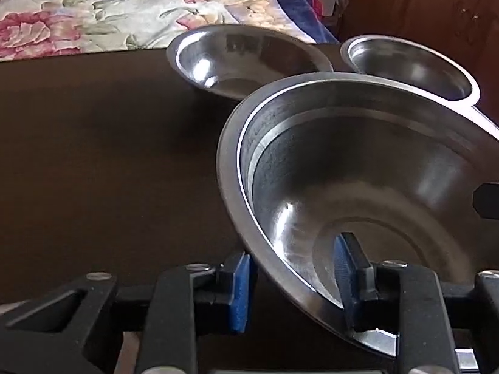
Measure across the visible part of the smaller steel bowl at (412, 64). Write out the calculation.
Physical size ≈ 13.2 cm
Opposite edges: (342, 43), (478, 87)
Apparent size = √((478 − 342)² + (87 − 43)²) = 143 px
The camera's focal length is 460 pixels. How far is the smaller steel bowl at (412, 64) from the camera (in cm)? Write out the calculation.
Distance = focal length × physical size / apparent size = 460 × 13.2 / 143 = 42.5 cm
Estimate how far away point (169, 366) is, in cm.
6.2
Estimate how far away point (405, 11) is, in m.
1.657
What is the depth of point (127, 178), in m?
0.272
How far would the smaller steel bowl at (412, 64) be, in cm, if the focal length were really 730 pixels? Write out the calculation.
Distance = focal length × physical size / apparent size = 730 × 13.2 / 143 = 67.4 cm
